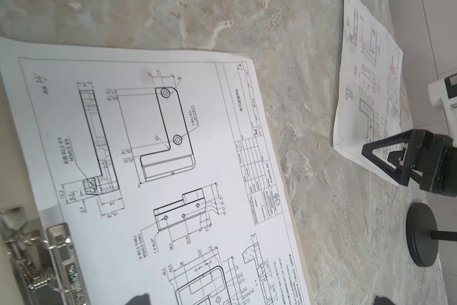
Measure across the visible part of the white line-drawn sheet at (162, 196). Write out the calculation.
True size: about 19.5 cm
Edge pixels: (66, 221), (277, 168)
Apparent size = sqrt((277 - 66)^2 + (221 - 168)^2) = 218 px
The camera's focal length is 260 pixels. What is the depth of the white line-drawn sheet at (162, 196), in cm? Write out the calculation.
Distance from the camera = focal length * true size / apparent size = 260 * 19.5 / 218 = 23.3 cm
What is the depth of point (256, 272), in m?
0.267
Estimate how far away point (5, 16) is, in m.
0.172
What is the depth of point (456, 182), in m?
0.327
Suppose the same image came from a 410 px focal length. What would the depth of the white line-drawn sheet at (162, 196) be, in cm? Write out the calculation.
Distance from the camera = focal length * true size / apparent size = 410 * 19.5 / 218 = 36.7 cm
